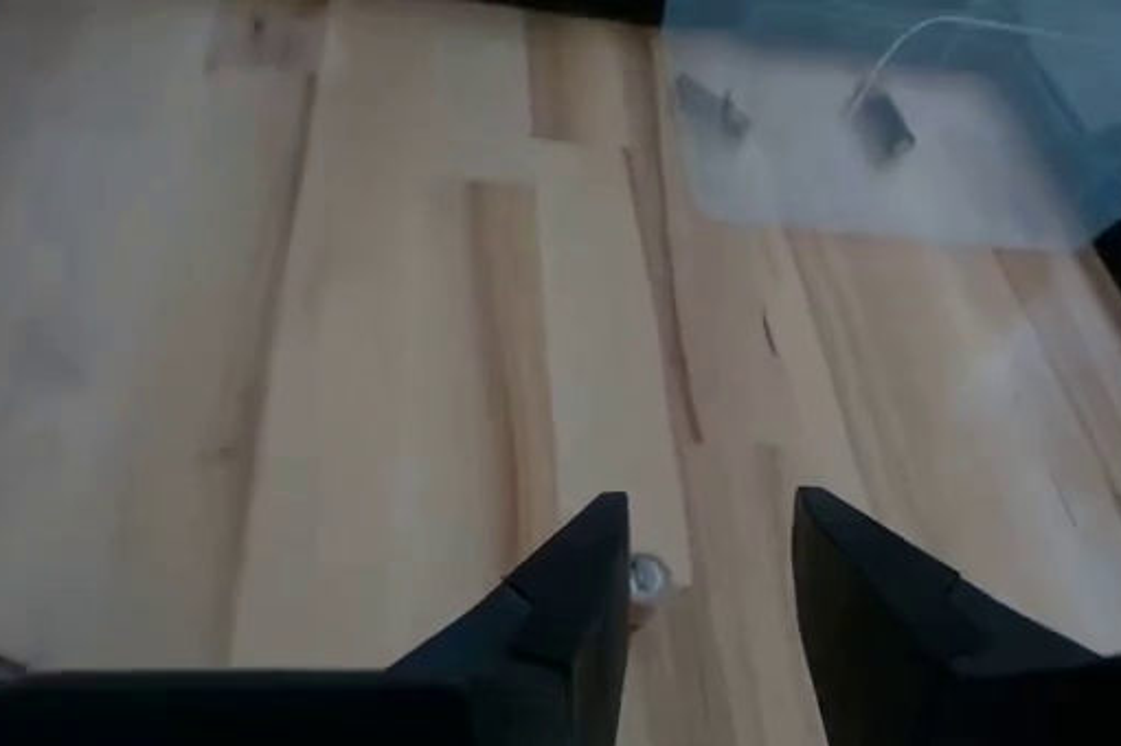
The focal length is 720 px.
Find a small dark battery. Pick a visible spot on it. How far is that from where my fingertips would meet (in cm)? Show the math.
Where the fingertips would meet: pixel (698, 521), depth ≈ 10.9 cm
Small dark battery: pixel (878, 121), depth ≈ 30.6 cm
Forward = object depth - fingertip depth = 30.6 - 10.9 = 19.7 cm
Right of the fingertips ≈ 9.7 cm
Down from the fingertips ≈ -13.8 cm
Total distance = √(forward² + right² + down²) = √(19.7² + 9.7² + (-13.8)²) = 25.9 cm
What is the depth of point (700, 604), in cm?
22.6
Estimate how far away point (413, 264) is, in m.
0.270
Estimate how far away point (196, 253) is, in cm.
25.2
